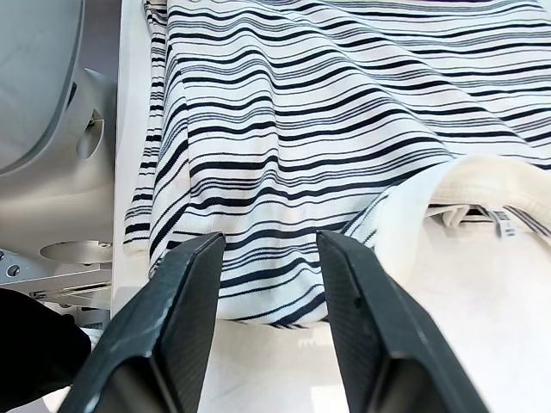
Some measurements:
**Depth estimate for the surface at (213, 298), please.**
8.6 cm

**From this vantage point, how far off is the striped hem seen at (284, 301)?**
12.3 cm

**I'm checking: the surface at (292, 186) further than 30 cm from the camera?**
No

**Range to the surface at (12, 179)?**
14.1 cm

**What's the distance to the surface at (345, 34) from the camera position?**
21.2 cm

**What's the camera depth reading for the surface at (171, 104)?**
16.4 cm

